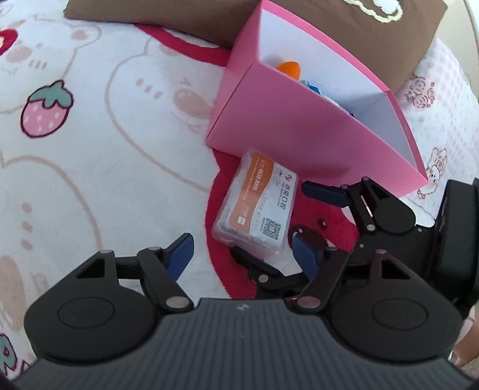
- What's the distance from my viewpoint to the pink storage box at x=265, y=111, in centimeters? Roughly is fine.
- Maybe 17 cm.
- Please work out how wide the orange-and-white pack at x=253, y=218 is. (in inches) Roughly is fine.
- Best guess: 2 in.
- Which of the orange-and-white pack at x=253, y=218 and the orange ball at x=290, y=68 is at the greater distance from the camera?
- The orange ball is the more distant one.
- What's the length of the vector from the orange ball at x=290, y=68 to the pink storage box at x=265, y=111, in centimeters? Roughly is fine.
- Estimated: 18 cm.
